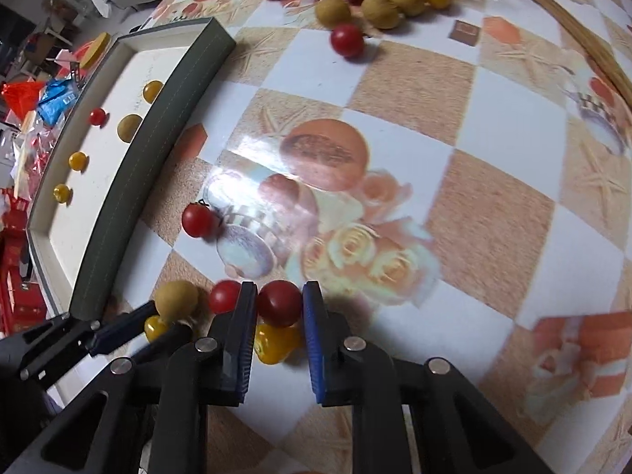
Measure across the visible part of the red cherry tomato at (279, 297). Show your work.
Physical size: about 2.1 cm
Edges: (279, 279), (279, 327)
Apparent size = 327 - 279 = 48 px
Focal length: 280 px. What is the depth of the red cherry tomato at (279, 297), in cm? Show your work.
Depth = focal length * physical size / apparent size = 280 * 2.1 / 48 = 12.2 cm
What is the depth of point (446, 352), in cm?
10.3
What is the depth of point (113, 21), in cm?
215.5
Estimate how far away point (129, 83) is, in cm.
27.1
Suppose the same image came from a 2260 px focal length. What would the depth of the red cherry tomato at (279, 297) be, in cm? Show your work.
Depth = focal length * physical size / apparent size = 2260 * 2.1 / 48 = 98.9 cm
